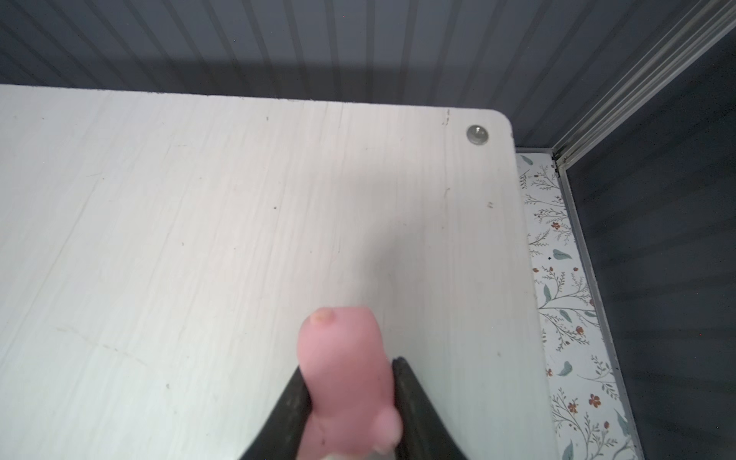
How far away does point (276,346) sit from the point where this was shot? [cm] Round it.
About 11 centimeters

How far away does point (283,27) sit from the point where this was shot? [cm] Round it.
About 38 centimeters

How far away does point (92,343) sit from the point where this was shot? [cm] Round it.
About 12 centimeters

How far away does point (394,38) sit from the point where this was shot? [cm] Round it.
About 38 centimeters

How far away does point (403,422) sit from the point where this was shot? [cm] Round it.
About 7 centimeters

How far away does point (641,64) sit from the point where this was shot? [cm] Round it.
About 39 centimeters

